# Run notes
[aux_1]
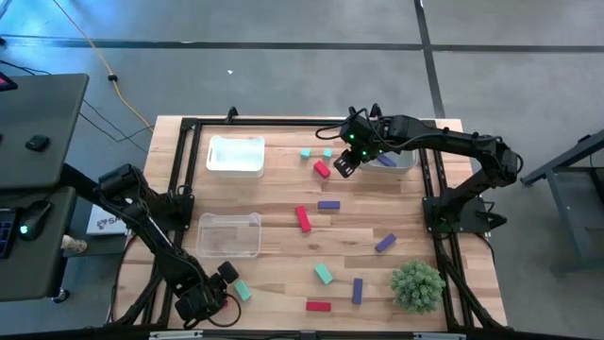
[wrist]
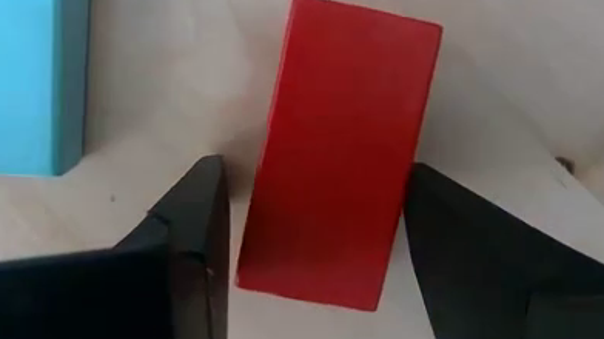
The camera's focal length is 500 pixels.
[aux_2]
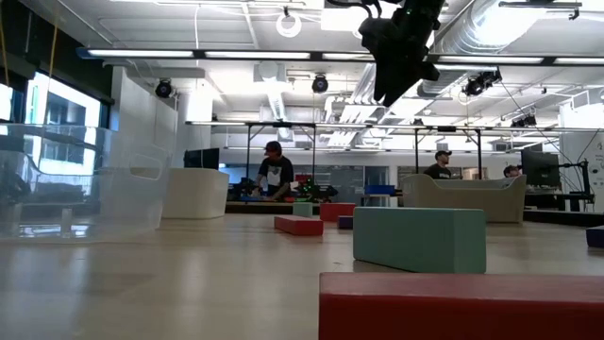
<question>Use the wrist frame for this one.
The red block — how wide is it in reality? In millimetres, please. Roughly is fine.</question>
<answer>Approximately 28mm.</answer>
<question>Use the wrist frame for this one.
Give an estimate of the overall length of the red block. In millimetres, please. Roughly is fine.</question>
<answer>Approximately 57mm.</answer>
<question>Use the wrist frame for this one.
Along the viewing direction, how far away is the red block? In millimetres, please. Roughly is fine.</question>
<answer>Approximately 94mm.</answer>
